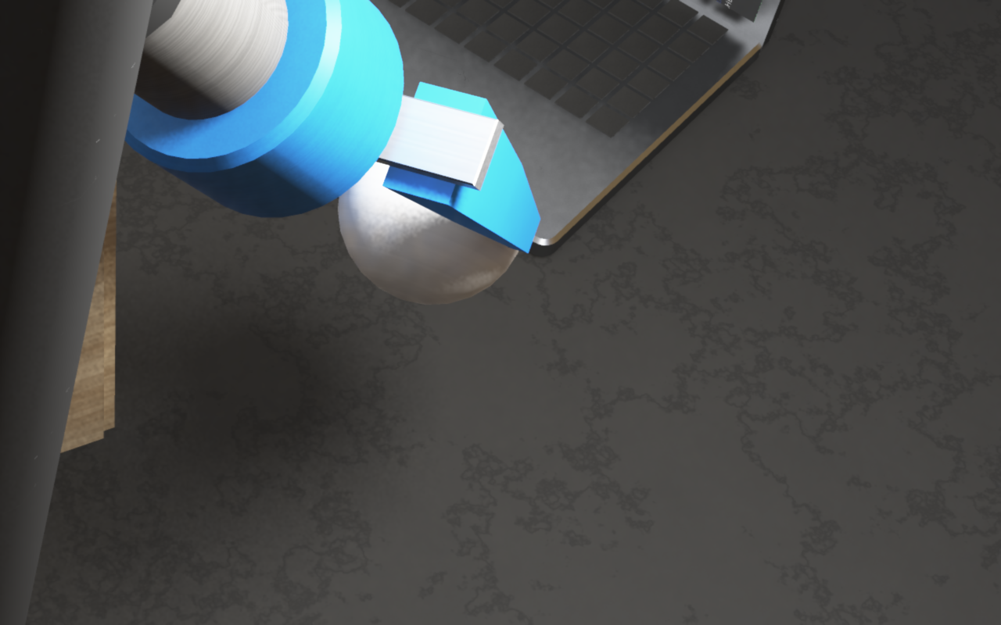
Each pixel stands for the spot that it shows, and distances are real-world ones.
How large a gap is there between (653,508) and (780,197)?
0.686ft

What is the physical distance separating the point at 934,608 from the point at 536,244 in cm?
24.7

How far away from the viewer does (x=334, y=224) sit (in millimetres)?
956

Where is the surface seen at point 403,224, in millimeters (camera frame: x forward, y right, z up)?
(684, -32, 30)

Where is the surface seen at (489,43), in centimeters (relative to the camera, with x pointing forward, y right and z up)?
(103.4, -0.6, 13.7)

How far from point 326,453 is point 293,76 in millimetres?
347

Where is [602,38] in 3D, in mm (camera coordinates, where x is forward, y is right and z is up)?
(1050, 53, 142)

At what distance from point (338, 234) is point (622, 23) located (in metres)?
0.21

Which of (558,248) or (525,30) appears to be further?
(525,30)

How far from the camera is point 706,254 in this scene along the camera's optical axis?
980 millimetres

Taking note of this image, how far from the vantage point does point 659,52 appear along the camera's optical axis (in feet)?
3.45

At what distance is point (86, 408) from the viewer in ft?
2.75

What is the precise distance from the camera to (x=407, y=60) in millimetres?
1018

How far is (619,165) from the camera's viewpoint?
3.258 feet

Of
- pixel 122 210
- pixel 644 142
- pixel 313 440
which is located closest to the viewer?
pixel 313 440

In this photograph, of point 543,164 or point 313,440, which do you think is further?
point 543,164

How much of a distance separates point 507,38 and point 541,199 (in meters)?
0.11

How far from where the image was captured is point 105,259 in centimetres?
77.9

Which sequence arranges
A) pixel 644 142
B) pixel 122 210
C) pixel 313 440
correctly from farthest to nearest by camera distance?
pixel 644 142, pixel 122 210, pixel 313 440

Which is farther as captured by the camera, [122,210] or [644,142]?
[644,142]

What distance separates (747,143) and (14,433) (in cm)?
65.9

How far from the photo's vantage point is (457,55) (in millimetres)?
1026

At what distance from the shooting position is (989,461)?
92.3 centimetres
